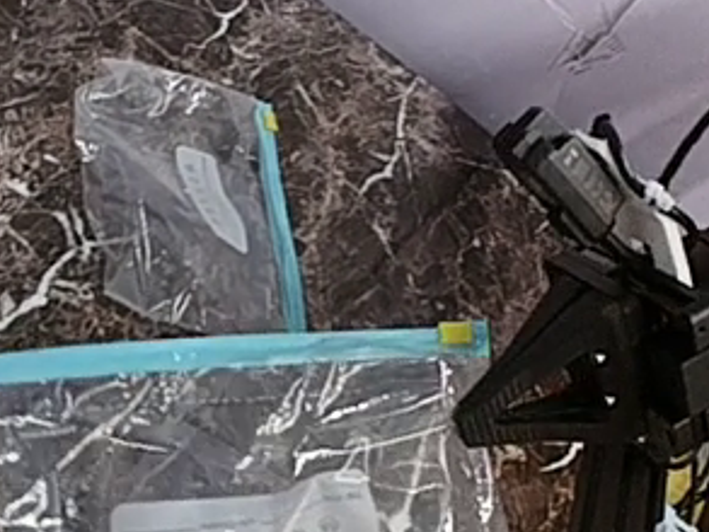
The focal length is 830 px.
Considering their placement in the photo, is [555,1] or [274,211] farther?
[555,1]

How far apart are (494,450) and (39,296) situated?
281 mm

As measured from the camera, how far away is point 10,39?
1.534 feet

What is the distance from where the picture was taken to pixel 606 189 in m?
0.309

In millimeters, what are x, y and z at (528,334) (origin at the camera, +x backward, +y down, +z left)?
(-340, 28, -72)

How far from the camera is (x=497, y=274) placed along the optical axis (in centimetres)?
60.7

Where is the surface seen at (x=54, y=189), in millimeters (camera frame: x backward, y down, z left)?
(-422, -41, 160)

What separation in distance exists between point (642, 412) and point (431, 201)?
30.9 centimetres

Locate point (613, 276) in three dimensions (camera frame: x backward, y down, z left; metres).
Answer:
(-0.332, 0.005, -0.107)

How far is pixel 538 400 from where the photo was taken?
1.145ft

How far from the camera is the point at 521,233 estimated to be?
661mm

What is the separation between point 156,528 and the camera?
1.048 ft

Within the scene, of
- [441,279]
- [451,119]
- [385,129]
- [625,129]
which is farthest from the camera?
[625,129]

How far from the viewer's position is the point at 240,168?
0.506 m

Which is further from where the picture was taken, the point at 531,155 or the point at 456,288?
the point at 456,288

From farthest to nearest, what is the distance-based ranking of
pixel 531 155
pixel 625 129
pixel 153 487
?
1. pixel 625 129
2. pixel 153 487
3. pixel 531 155

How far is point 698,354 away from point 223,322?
0.784ft

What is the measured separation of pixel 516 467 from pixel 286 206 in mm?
217

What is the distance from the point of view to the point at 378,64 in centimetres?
69.8

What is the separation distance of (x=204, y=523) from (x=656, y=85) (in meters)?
0.601

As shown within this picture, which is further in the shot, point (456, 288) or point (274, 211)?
point (456, 288)

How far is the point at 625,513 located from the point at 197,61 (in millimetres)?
427

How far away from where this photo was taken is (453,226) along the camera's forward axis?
61.1 centimetres
